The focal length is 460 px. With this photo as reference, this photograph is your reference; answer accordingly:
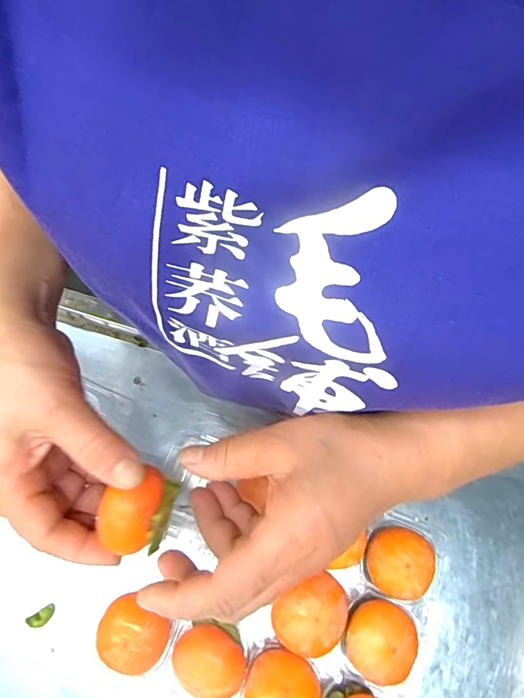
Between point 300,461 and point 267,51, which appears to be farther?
point 300,461

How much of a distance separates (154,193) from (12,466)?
6.30 inches

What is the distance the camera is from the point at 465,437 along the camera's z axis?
0.238 metres

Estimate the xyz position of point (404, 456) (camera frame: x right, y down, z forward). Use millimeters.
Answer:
(72, 54, 231)

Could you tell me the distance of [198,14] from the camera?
0.118 meters

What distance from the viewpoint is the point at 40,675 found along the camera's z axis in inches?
12.52

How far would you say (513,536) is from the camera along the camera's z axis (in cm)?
36.9

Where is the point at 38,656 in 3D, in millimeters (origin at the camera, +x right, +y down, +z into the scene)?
(-159, 218, 323)

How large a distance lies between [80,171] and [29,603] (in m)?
0.326

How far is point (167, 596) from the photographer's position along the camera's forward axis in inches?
8.37

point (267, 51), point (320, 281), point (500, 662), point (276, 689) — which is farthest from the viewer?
point (500, 662)

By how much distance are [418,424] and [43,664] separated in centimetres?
31.0

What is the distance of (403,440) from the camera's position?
0.761ft

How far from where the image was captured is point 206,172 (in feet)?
0.469

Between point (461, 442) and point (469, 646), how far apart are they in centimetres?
20.4

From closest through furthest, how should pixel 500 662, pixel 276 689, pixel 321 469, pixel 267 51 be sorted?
1. pixel 267 51
2. pixel 321 469
3. pixel 276 689
4. pixel 500 662

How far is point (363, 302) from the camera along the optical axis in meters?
0.166

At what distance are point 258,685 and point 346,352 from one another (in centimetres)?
24.8

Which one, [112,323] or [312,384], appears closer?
[312,384]

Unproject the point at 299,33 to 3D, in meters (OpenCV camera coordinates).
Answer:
(0.009, -0.079, 0.114)

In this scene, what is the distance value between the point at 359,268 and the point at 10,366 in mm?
174

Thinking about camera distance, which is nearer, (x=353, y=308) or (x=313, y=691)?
(x=353, y=308)

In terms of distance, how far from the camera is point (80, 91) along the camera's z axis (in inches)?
5.63
